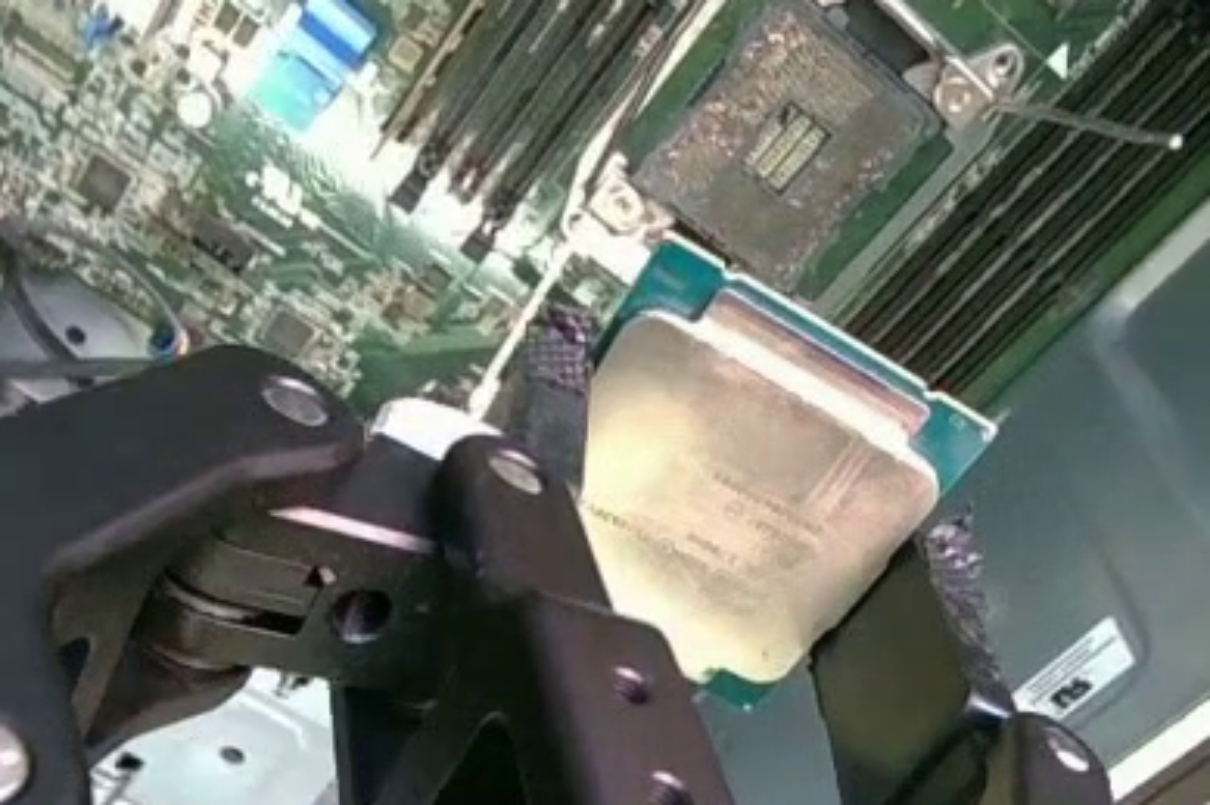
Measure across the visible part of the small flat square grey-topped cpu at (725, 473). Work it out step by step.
Real span ≈ 4.2 cm
Endpoints: (589, 382), (879, 576)
Span in the image = √((879 − 589)² + (576 − 382)²) = 349 px
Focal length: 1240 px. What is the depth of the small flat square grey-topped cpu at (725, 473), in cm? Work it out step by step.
Depth = focal length × real span / span in the image = 1240 × 4.2 / 349 = 14.9 cm
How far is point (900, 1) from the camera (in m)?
0.28
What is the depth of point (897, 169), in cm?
30.3
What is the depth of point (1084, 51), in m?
0.29
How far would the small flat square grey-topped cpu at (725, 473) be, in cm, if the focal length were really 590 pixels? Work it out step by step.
Depth = focal length × real span / span in the image = 590 × 4.2 / 349 = 7.1 cm
